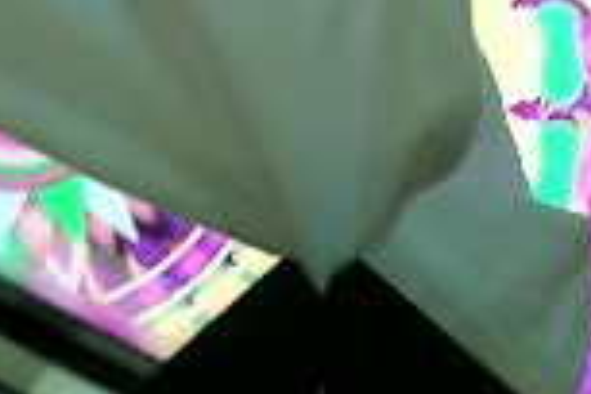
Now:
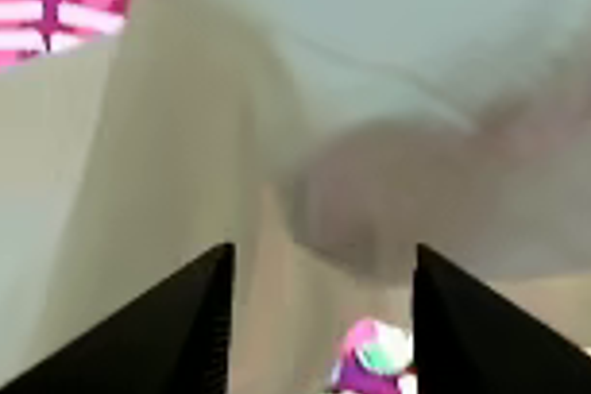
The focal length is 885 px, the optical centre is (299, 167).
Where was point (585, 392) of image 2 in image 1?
on the gripper
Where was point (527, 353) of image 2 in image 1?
on the gripper
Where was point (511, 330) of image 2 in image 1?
on the gripper
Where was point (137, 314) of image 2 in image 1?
on the gripper
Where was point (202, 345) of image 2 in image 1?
on the gripper
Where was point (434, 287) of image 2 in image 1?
on the gripper
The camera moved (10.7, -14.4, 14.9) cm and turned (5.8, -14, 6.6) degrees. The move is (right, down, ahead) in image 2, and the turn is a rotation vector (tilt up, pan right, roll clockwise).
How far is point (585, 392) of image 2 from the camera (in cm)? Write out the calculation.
In image 1: it moves with the camera, so can't triangulate
Depth ≈ 10.8 cm
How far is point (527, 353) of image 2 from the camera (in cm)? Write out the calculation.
In image 1: it moves with the camera, so can't triangulate
Depth ≈ 11.9 cm
